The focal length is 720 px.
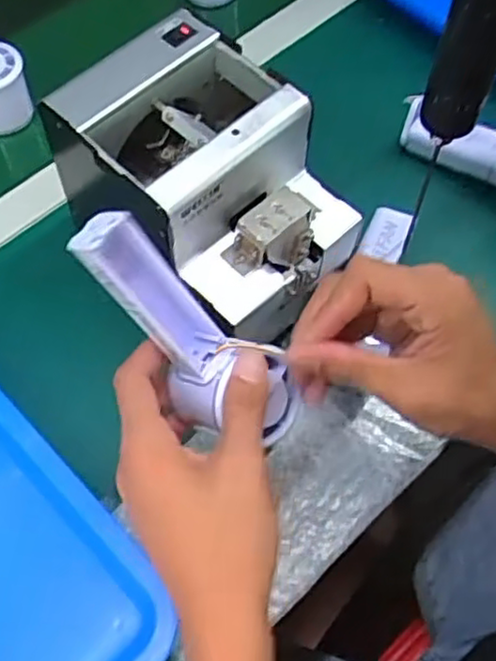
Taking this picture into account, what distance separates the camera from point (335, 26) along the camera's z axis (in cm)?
69.9

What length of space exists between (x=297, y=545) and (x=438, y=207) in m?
0.32

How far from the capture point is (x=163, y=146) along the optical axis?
20.21 inches

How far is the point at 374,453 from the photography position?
499mm

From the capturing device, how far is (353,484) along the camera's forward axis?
480 millimetres

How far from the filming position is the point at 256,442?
1.121ft

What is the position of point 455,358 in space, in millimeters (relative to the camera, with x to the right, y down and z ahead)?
(101, 14, 360)

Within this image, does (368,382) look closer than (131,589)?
Yes

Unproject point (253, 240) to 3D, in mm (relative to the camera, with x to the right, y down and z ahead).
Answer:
(3, -57, 458)

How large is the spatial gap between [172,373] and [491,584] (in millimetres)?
423

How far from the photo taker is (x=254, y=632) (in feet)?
1.04

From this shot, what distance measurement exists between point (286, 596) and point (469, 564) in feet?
1.00

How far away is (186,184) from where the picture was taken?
424 millimetres

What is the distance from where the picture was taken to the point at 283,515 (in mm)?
474

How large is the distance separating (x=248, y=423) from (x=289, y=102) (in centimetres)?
22.0

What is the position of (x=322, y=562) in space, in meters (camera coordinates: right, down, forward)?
(0.047, 0.147, 0.457)

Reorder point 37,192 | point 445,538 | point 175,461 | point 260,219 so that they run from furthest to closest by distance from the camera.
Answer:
point 445,538 > point 37,192 > point 260,219 > point 175,461

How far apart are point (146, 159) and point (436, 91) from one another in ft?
0.68

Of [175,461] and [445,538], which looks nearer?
[175,461]

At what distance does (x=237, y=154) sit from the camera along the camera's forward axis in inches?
17.18

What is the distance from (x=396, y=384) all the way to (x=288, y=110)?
19.1cm

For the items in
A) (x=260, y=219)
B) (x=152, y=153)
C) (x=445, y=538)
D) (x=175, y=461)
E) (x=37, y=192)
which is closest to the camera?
(x=175, y=461)

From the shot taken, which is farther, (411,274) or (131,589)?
(131,589)
